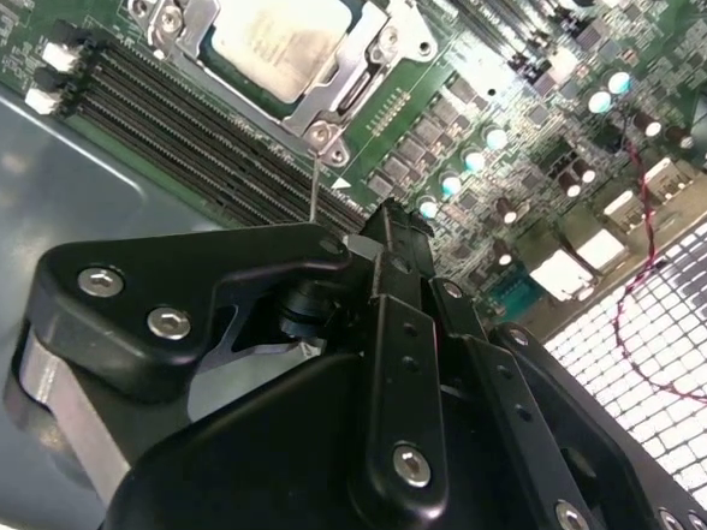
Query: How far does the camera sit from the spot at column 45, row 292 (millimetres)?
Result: That's 67 millimetres.
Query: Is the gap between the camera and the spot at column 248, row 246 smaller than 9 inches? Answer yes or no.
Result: Yes.
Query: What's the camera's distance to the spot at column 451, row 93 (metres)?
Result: The camera is 0.189 metres from the spot at column 451, row 93.
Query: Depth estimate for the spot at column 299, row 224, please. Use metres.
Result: Roughly 0.112 metres from the viewpoint.
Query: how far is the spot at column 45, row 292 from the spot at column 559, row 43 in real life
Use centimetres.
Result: Roughly 17.4 centimetres.
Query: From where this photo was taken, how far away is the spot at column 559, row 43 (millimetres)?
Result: I'd estimate 166 millimetres.
